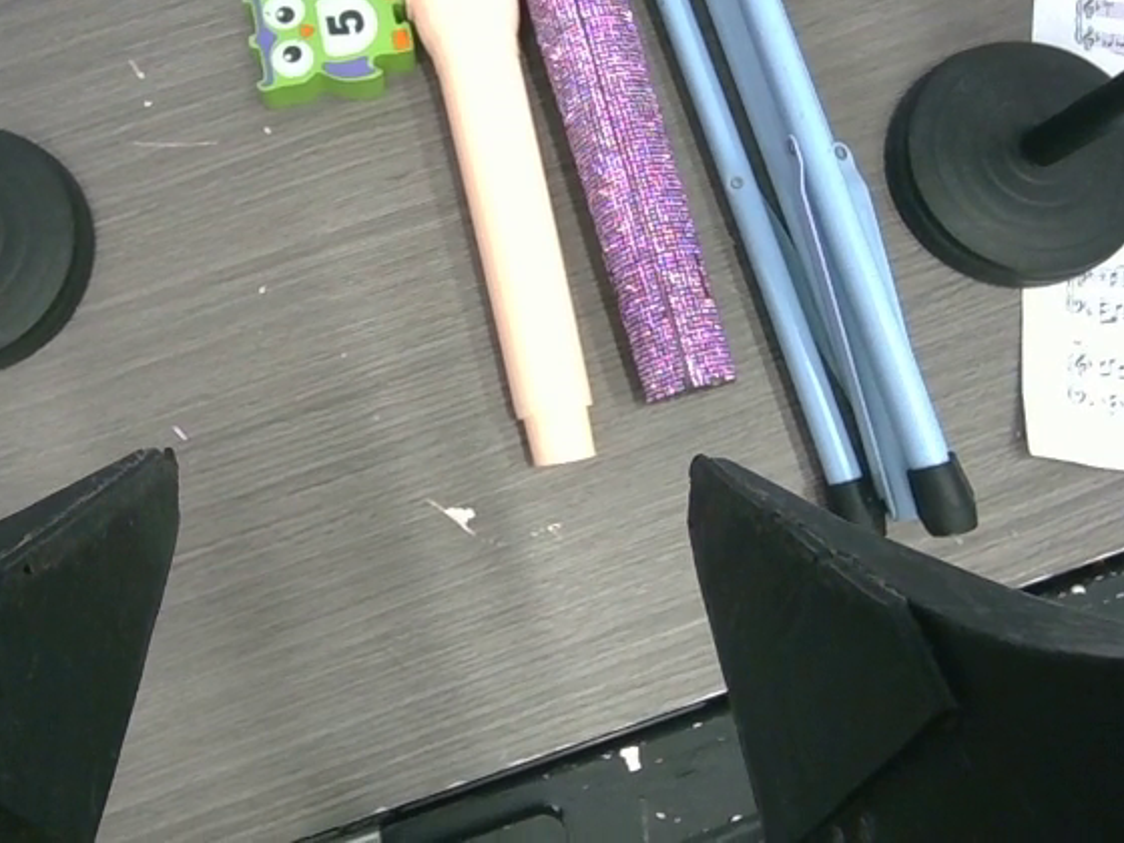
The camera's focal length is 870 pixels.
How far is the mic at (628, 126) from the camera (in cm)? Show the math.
Actual size ≈ 3.8 cm
Endpoints: (570, 143), (663, 117)
Size in pixels = √((663 - 570)² + (143 - 117)²) = 97 px
Depth = focal length · actual size / size in pixels = 870 · 3.8 / 97 = 34.1 cm
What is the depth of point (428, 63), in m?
0.39
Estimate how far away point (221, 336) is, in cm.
36.8
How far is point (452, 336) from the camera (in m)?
0.37
